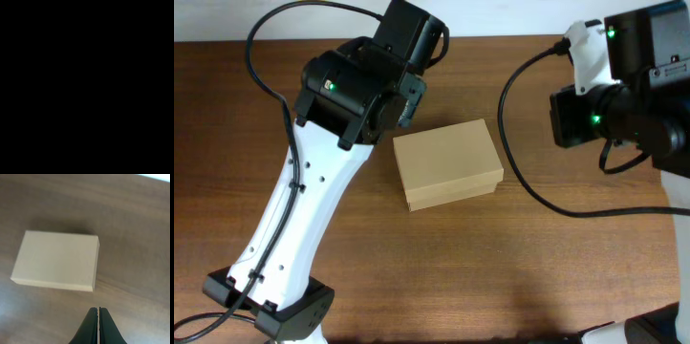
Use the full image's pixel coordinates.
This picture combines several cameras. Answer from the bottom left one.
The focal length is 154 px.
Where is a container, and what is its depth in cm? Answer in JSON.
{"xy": [56, 260], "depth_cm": 37.1}
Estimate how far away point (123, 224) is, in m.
0.512
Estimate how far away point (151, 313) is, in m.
0.452
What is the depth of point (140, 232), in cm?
50.4
